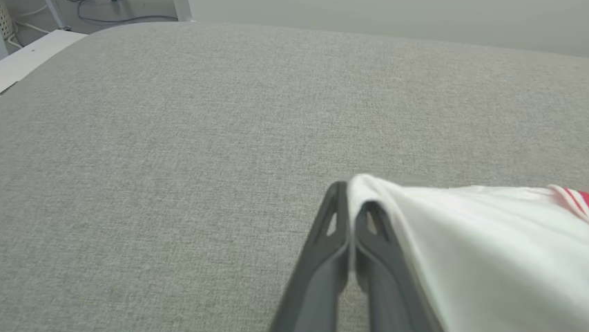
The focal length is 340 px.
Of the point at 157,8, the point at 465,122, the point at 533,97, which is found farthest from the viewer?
the point at 157,8

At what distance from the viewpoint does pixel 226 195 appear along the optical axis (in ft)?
0.728

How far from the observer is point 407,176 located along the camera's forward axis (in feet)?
0.738

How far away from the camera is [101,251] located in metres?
0.200

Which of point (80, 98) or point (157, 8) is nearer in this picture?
point (80, 98)

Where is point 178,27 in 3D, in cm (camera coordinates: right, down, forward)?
(-13.5, -16.3, 41.5)

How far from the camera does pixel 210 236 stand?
0.203 m

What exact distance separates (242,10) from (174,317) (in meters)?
0.604

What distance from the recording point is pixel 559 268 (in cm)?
9.7

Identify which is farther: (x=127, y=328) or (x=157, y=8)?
(x=157, y=8)

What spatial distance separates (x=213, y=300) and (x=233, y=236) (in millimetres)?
37

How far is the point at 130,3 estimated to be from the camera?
1.364 m

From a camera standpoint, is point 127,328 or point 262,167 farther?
point 262,167

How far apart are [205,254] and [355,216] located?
13.4cm

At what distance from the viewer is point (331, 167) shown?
233mm

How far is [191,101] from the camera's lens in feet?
0.954

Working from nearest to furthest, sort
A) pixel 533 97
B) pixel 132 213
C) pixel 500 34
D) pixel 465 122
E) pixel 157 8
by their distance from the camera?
pixel 132 213 < pixel 465 122 < pixel 533 97 < pixel 500 34 < pixel 157 8

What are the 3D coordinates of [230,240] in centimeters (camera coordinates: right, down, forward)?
(-3.6, 4.3, 20.0)

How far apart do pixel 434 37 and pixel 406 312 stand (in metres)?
0.656

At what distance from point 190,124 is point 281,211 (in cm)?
11.0

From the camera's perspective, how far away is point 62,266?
7.70 inches

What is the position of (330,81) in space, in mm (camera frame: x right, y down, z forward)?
(33, -77, 308)

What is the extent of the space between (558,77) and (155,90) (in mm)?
399
